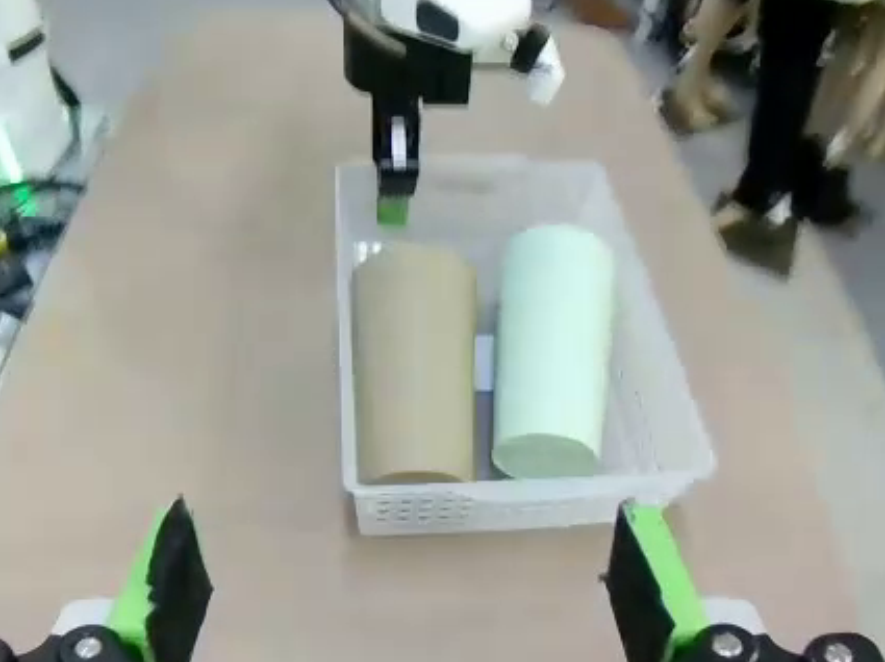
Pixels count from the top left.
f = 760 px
If the tan cup near (x=415, y=361) and the green cup near (x=554, y=352) were packed into a tray keeping their left-to-right order from the photo, which end would the tan cup near (x=415, y=361) go in, left or right?
(A) right
(B) left

B

Which side of the green cup near (x=554, y=352), right or left in the image, would need padding to protect it from a sideways knock against the tan cup near (x=415, y=361)?
(A) right
(B) left

B

